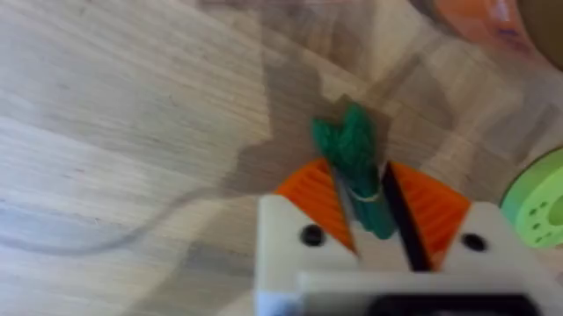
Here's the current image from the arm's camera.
distance camera to the dark green vegetable seen at (x=356, y=158) (cm) = 19
estimated depth of the spot at (x=166, y=284) (cm) = 22
the spot at (x=366, y=125) camera depth (cm) = 19
